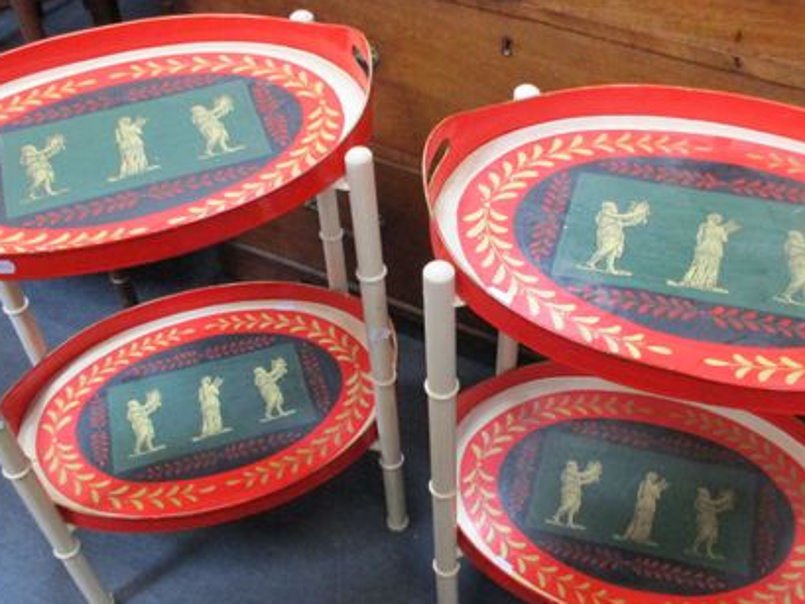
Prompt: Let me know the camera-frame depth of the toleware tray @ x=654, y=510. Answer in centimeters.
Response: approx. 152.0 centimeters

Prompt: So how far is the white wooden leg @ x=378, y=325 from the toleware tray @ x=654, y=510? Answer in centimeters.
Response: approx. 38.7 centimeters

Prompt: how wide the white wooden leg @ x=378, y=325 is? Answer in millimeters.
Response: approx. 26 millimeters

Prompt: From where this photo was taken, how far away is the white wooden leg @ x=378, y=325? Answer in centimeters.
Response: approx. 146.3 centimeters

